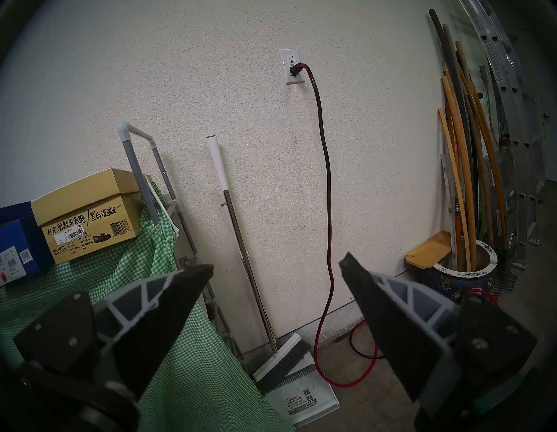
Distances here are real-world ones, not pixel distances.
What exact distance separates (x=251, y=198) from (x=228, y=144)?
0.184 m

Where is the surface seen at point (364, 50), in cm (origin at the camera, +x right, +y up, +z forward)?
(33.8, 61.4, 71.7)

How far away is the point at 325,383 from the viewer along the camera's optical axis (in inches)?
34.11

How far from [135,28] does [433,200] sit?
141.5 centimetres

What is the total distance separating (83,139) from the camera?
496 millimetres

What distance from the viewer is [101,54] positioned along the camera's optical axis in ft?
1.504

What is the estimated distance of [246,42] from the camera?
587 millimetres

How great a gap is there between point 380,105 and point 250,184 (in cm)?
60.6

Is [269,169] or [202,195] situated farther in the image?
[269,169]

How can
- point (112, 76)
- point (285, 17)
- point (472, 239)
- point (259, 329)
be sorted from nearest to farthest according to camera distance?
point (112, 76), point (285, 17), point (259, 329), point (472, 239)

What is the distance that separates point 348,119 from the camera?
0.752 meters

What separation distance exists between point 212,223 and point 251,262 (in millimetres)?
194

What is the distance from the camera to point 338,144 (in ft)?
2.487

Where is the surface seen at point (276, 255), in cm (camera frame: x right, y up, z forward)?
(0.3, -16.1, 77.1)

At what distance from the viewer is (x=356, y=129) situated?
2.531 ft

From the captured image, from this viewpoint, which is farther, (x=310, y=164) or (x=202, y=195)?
(x=310, y=164)

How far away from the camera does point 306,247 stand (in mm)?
807
